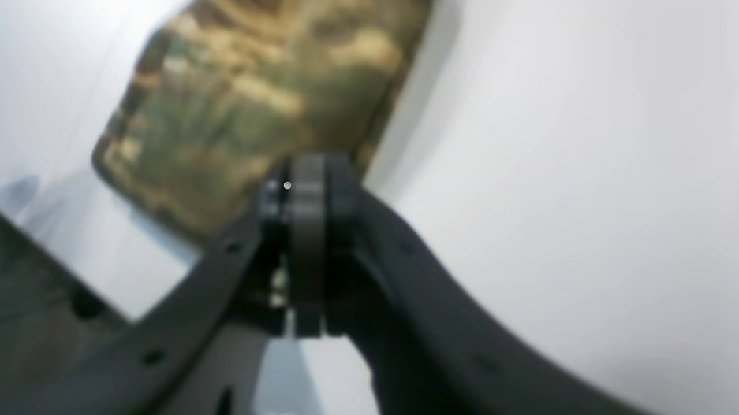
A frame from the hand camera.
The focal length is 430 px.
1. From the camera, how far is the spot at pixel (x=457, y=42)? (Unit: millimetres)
239 mm
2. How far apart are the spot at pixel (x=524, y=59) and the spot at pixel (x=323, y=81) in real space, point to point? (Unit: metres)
0.100 m
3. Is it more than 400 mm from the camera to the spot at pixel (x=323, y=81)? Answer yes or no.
no
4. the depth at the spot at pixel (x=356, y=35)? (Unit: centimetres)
22.4 cm
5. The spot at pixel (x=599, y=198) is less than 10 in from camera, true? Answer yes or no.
yes
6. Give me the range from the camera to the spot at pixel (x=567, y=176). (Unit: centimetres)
20.8 cm
